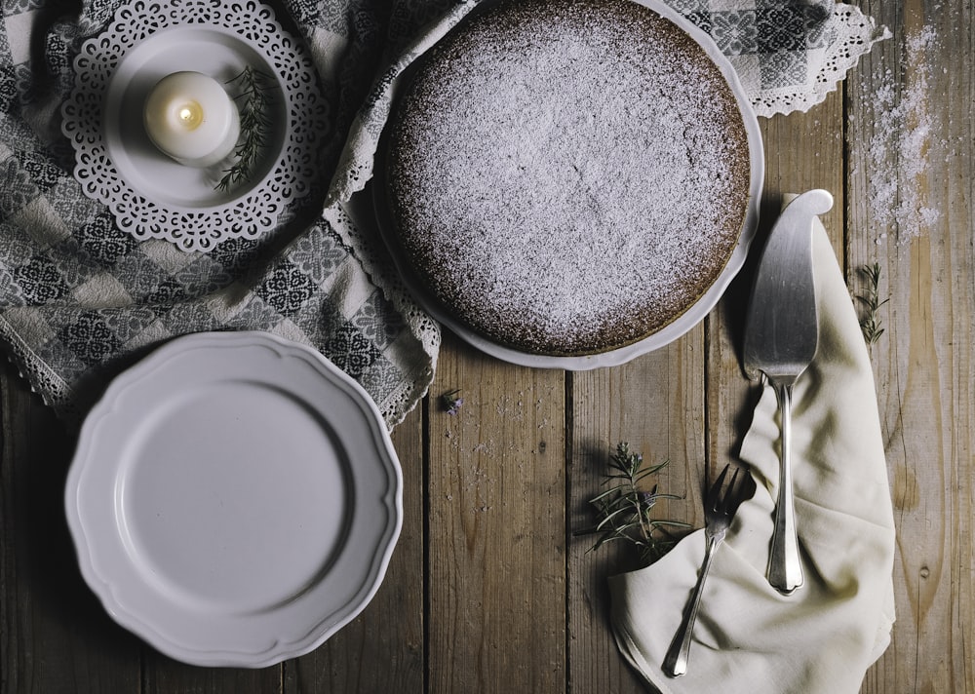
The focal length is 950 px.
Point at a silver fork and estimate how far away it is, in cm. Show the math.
Location: (715, 537)
Opposite edges: (670, 675), (736, 469)
Span in pixels = √((736 - 670)² + (675 - 469)²) = 216 px
Physical span ≈ 14.3 cm
Depth = focal length · physical span / span in pixels = 950 · 14.3 / 216 = 62.9 cm
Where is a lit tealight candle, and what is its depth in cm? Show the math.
Location: (191, 119)
Opposite edges: (153, 87), (230, 152)
Span in pixels = √((230 - 153)² + (152 - 87)²) = 101 px
Physical span ≈ 6.0 cm
Depth = focal length · physical span / span in pixels = 950 · 6.0 / 101 = 56.4 cm
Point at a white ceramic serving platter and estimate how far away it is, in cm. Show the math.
Location: (235, 499)
Opposite edges: (217, 663), (250, 332)
Span in pixels = √((250 - 217)² + (663 - 332)²) = 333 px
Physical span ≈ 21.6 cm
Depth = focal length · physical span / span in pixels = 950 · 21.6 / 333 = 61.6 cm
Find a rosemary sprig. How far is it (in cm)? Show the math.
Location: (250, 125)
Opposite edges: (228, 189), (259, 70)
Span in pixels = √((259 - 228)² + (189 - 70)²) = 123 px
Physical span ≈ 7.9 cm
Depth = focal length · physical span / span in pixels = 950 · 7.9 / 123 = 61.0 cm
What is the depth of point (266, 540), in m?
0.621
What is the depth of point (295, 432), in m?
0.620
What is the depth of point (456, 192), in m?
0.576
